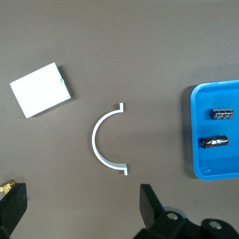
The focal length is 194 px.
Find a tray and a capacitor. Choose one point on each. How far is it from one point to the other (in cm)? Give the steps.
Tray: at (194, 149), depth ≈ 51.1 cm
Capacitor: at (214, 142), depth ≈ 51.0 cm
Gap across the image ≈ 5.6 cm
Depth gap = 51.1 - 51.0 = 0.1 cm
Straight-line distance = sqrt(gap across the image^2 + depth gap^2) = sqrt(5.6^2 + 0.1^2) = 5.6 cm
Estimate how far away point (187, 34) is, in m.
0.51
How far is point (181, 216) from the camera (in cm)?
10.5
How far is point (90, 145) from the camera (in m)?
0.55
